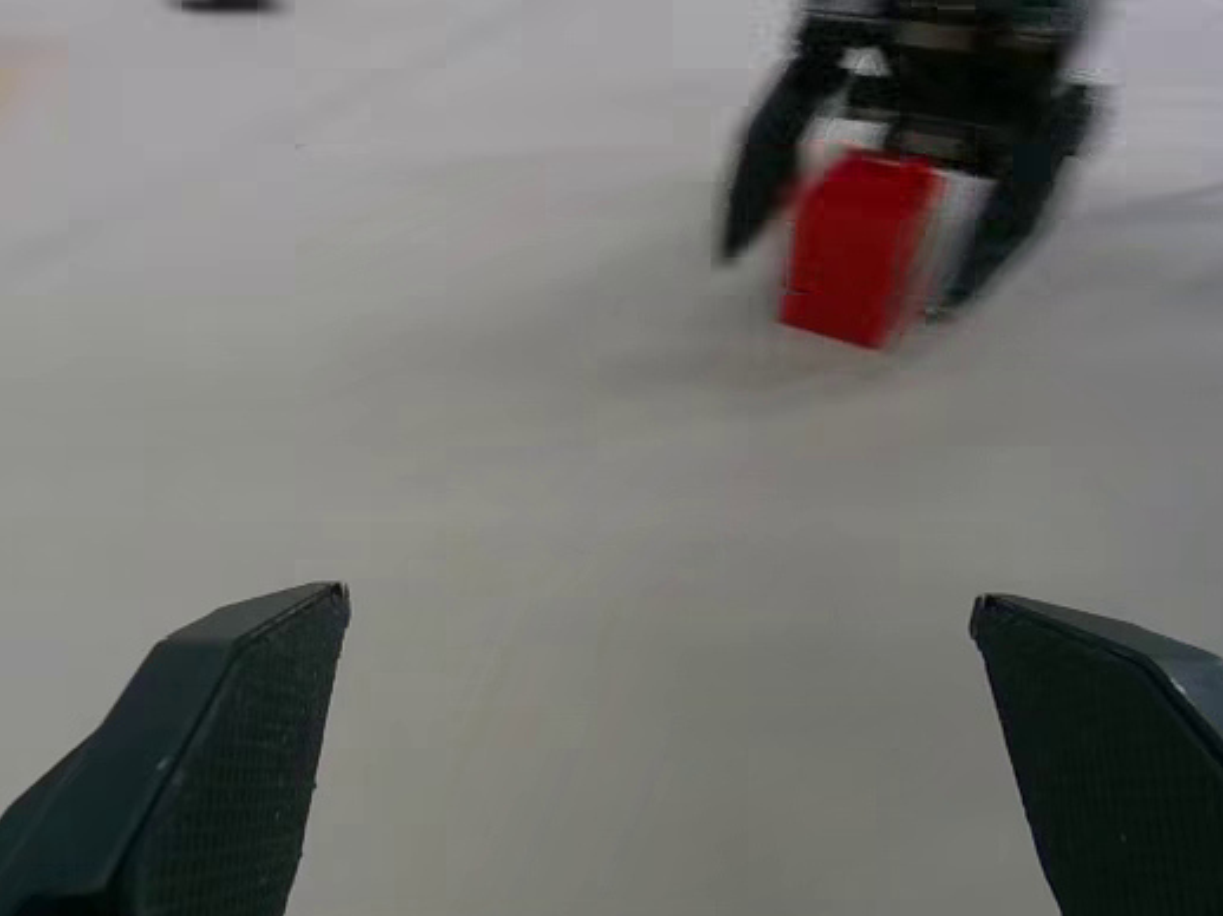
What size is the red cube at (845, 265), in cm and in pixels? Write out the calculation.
Real size ~ 5.0 cm
Opposite edges: (822, 337), (882, 157)
Size in the image = sqrt((882 - 822)**2 + (337 - 157)**2) = 190 px
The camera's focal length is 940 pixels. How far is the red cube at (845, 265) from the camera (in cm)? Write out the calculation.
Depth = focal length * real size / size in the image = 940 * 5.0 / 190 = 24.7 cm
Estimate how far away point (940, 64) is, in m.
0.268
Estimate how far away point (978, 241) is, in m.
0.263
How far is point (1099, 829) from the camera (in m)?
0.078
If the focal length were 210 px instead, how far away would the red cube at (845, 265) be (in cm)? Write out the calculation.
Depth = focal length * real size / size in the image = 210 * 5.0 / 190 = 5.5 cm
